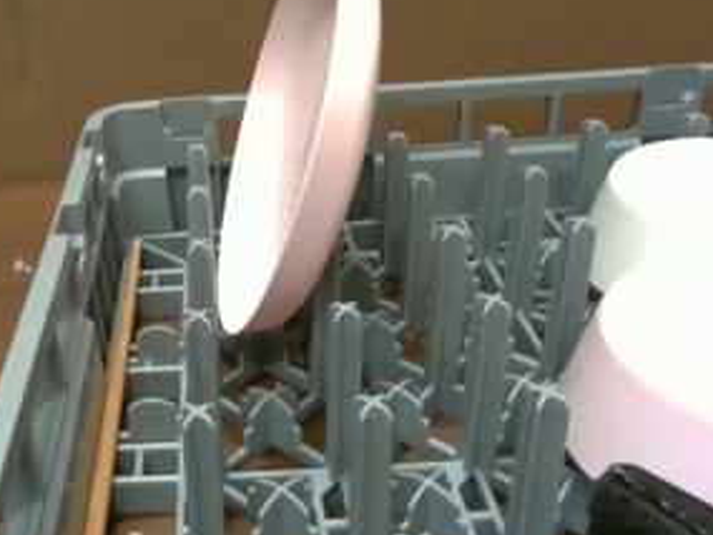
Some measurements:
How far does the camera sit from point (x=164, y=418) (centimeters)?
34.6 cm
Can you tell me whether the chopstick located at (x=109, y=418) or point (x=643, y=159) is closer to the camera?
the chopstick located at (x=109, y=418)
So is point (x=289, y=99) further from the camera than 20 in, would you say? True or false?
false
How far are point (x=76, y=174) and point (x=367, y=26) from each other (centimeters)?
16.9 cm
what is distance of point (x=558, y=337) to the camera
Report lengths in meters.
0.379 m
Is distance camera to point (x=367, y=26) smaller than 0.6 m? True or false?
true
